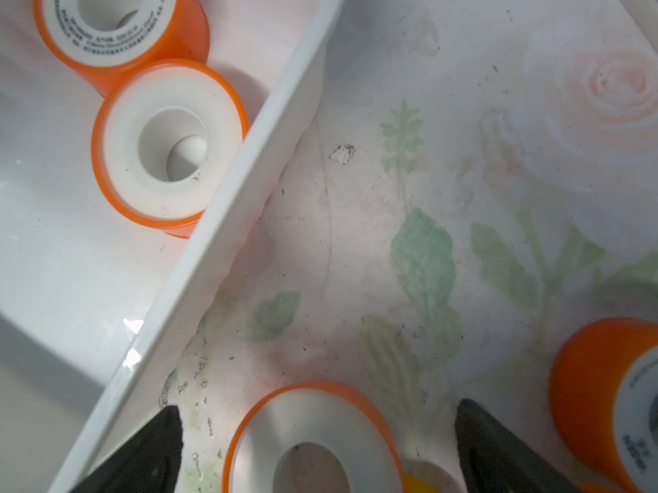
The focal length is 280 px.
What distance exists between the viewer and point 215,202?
7.5 centimetres

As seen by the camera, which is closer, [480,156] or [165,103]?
[165,103]

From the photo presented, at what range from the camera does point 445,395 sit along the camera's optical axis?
0.14m

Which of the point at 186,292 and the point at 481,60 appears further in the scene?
the point at 481,60

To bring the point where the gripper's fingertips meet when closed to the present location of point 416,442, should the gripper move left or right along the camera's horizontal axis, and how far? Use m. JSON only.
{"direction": "right", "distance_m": 0.048}

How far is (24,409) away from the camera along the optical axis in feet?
0.41

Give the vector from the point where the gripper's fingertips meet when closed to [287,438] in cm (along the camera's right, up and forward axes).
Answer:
(-1.0, -1.2, 0.6)

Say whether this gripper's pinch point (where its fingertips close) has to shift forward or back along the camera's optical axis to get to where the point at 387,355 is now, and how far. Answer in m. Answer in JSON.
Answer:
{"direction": "forward", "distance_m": 0.045}

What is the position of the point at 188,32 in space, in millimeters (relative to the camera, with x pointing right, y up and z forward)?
(-67, 94, 129)

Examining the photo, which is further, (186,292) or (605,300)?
(605,300)

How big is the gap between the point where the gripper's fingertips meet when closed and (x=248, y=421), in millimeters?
29

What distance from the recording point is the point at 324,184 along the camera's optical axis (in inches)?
5.71

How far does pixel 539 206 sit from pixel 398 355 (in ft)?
0.32

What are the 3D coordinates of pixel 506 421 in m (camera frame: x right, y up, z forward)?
(0.084, -0.079, 0.137)

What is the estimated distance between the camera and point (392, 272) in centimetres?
14.2

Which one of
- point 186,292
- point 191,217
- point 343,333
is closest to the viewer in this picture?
point 186,292

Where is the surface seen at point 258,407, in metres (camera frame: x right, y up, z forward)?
(-0.028, -0.059, 0.105)

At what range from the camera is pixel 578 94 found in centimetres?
15.3

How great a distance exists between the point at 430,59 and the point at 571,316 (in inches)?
5.52

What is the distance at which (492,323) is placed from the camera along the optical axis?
141 millimetres

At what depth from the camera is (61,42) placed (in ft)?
0.40

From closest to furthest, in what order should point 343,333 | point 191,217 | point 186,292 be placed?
point 186,292
point 191,217
point 343,333

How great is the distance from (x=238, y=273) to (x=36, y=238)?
11.0 cm

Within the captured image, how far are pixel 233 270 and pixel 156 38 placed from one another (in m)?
0.10

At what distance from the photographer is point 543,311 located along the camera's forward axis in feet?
0.47

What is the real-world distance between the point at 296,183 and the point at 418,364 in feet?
0.34

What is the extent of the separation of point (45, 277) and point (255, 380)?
0.12 metres
